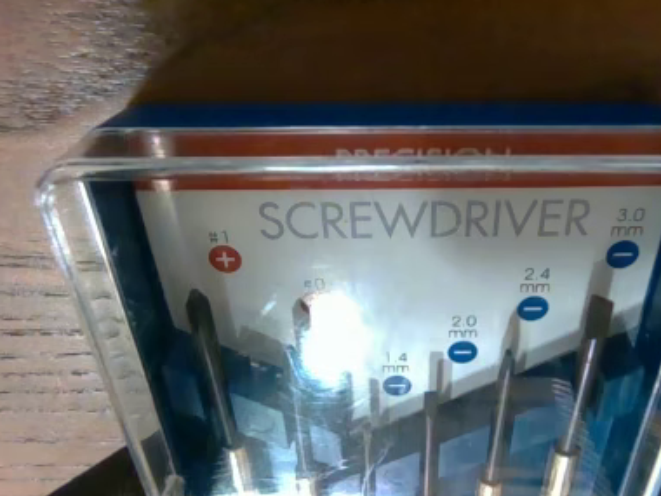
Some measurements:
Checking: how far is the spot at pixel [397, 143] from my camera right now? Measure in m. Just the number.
0.061
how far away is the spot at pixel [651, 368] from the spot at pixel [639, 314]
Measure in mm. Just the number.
8
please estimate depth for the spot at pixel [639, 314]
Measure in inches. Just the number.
2.9
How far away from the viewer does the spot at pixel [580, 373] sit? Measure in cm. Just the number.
7.7
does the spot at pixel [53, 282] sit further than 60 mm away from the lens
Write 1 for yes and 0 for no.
1
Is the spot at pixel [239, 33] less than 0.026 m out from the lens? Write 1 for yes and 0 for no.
0
